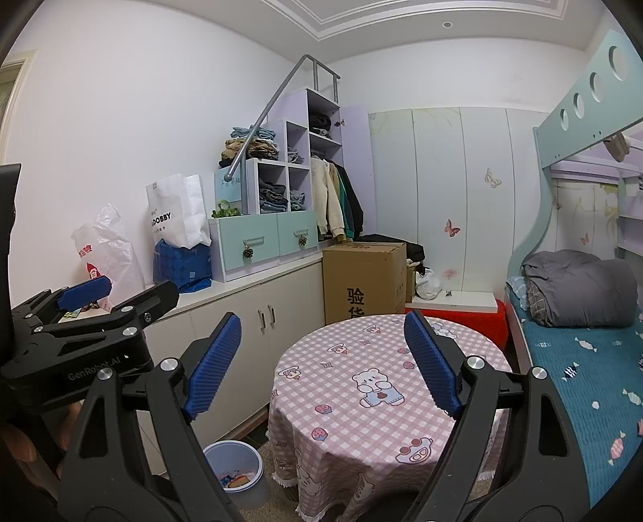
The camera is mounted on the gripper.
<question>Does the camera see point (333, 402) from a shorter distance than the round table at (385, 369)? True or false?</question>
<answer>true</answer>
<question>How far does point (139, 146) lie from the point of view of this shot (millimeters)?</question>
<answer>I'd estimate 953 millimeters.</answer>
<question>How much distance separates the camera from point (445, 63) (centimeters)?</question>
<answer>Roughly 148.8 centimeters.</answer>
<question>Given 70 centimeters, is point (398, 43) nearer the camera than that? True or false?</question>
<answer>false</answer>
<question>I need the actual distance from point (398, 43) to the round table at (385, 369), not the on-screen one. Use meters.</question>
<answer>It comes to 2.500 meters.</answer>
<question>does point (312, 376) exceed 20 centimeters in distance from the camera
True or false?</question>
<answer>true</answer>
